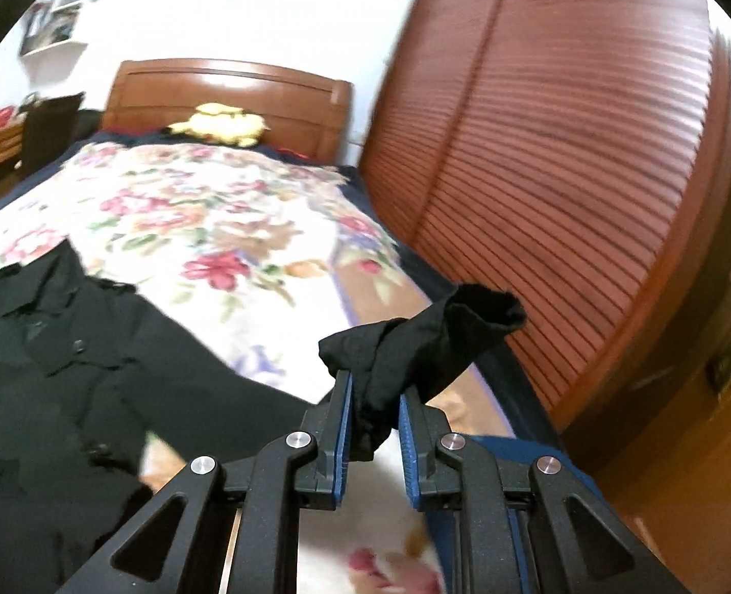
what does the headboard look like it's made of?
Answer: polished brown wood
I'd like to know how much farther the spot at pixel (418, 300) is than the bunched cuff near (448, 333) from where the camera is. [centimetres] Round it.
Answer: 45
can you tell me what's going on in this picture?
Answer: a two-fingered gripper is holding the sleeve end of a black buttoned garment laid out on a bed with a floral cover, next to a large slatted wooden surface.
